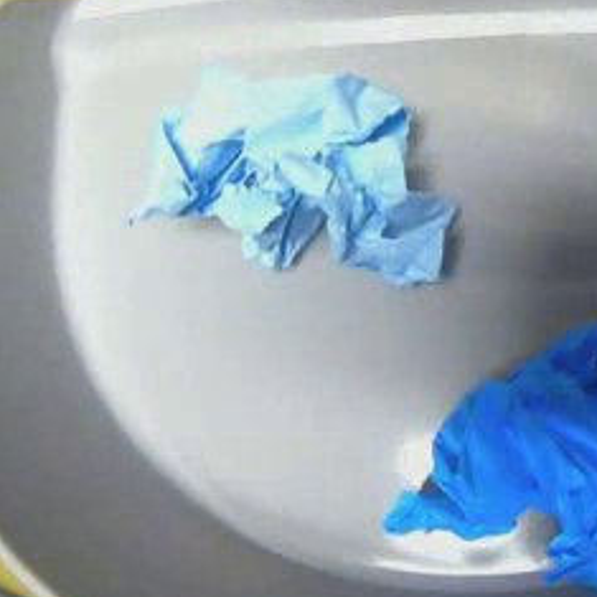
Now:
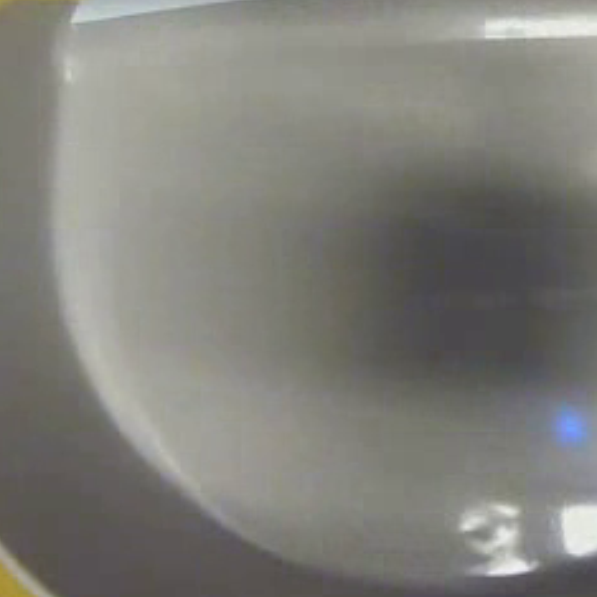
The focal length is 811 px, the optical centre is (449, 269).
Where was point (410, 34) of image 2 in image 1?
moved
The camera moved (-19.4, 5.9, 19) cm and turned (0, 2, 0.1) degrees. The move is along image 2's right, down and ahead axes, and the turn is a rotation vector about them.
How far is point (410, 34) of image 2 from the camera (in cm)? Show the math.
In image 1: it moved, so can't triangulate
Depth by eye: about 16.7 cm
